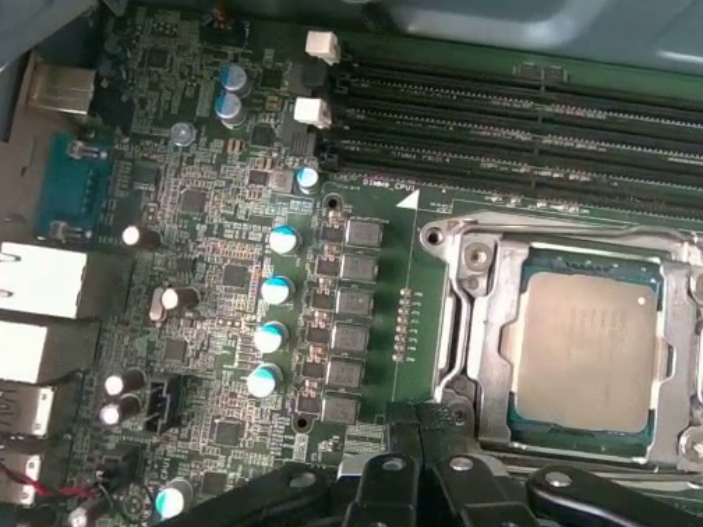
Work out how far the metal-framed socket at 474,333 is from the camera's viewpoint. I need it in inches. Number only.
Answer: 6.4
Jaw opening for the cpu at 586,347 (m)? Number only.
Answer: 0.045
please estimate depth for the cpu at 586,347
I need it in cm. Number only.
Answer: 16.0
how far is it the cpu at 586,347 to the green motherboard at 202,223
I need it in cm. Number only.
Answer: 12.1
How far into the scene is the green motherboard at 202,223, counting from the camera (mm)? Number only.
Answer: 172
